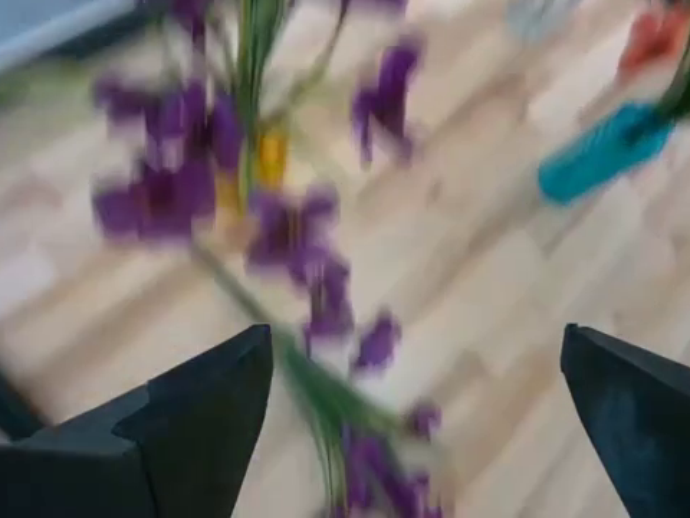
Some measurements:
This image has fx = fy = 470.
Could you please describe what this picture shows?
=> A blurry view from a gripper's camera shows artificial-looking purple flowers with green stems over a light wooden surface, with a teal object and a reddish one towards the upper right.
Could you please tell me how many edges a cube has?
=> A cube has 12 edges.
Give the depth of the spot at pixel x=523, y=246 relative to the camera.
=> Estimated at 45.9 cm.
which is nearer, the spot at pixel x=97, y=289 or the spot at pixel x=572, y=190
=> That's the spot at pixel x=97, y=289.
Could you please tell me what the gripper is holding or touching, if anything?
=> Nothing, as far as can be seen
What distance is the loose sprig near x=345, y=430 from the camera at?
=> Roughly 37.9 cm.
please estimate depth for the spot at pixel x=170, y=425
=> Roughly 6.5 cm from the viewpoint.
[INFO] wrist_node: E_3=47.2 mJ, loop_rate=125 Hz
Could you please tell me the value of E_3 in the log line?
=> The value of E_3 is 47.2 mJ.
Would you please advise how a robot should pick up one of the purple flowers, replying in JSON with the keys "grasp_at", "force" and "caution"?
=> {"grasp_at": "the green stem", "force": "gentle", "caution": "avoid squeezing or pulling on the petals"}
